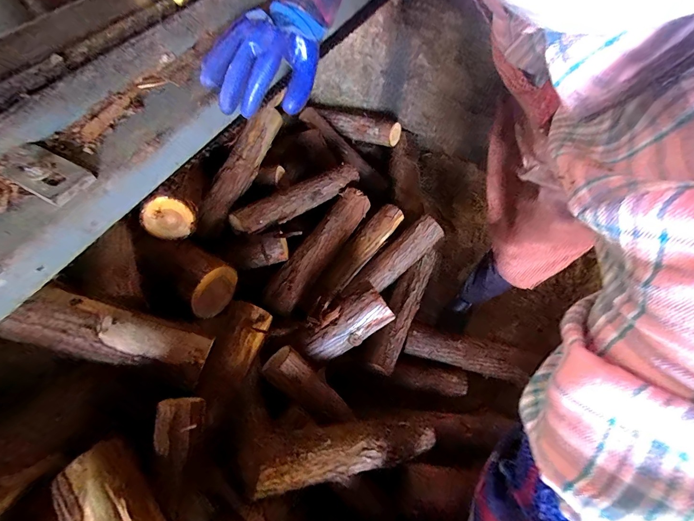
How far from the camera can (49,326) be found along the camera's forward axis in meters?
0.538

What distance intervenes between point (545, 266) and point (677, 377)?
666mm

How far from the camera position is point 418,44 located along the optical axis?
1221 millimetres

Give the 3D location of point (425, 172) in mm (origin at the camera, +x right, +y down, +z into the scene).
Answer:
(356, -400, 1455)

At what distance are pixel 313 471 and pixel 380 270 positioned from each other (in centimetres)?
63.7

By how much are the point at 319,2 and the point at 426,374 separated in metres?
0.969

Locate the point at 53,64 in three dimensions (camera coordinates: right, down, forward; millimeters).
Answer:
(-357, -238, 391)

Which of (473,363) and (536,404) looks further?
(473,363)

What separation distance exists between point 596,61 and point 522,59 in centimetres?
10.5

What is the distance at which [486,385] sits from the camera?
980 millimetres

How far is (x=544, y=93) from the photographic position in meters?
0.237

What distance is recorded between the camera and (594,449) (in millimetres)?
149

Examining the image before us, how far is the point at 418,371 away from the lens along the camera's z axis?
1032 millimetres

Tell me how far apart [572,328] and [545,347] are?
0.987 metres

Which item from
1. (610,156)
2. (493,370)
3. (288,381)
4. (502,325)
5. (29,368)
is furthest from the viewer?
(502,325)

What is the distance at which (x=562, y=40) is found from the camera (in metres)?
0.133

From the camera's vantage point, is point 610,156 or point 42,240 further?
point 42,240

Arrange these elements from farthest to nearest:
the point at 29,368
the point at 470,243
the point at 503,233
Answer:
1. the point at 470,243
2. the point at 503,233
3. the point at 29,368

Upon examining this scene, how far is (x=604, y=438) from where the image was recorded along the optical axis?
0.147m

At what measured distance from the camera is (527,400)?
0.208 meters

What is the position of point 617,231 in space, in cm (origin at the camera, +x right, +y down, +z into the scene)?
(11.5, -1.2, 13.6)

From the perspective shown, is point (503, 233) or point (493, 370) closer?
point (503, 233)

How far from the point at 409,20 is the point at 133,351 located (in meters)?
1.336
